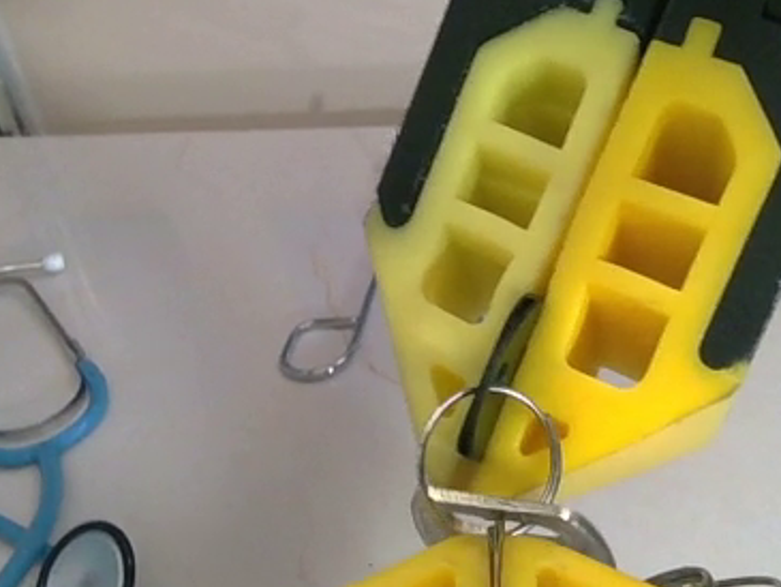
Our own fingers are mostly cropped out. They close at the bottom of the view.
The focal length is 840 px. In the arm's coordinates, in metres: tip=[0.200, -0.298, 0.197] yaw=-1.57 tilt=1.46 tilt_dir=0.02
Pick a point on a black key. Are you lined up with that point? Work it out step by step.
Black key: pixel (499, 375)
Spot straight below the gripper: below the picture
Gap right in the picture: about 0.002 m
Gap up in the picture: about 0.019 m
Picture right, in the arm's axes = (cos(yaw), sin(yaw)) = (cos(-1.57), sin(-1.57)) = (0.001, -1.000)
Picture up, in the arm's axes = (-sin(yaw), cos(yaw)) = (1.000, 0.001)
Move = gap right * picture right + gap up * picture up = 0.002 * (0.001, -1.000) + 0.019 * (1.000, 0.001) = (0.019, -0.002) m
New position = tip + move = (0.200, -0.298) + (0.019, -0.002) = (0.219, -0.300) m
Length of the move = sqrt(0.019^2 + (-0.002)^2) = 0.019 m
Lined up (within 0.02 m)? 0.019 < 0.02, so yes
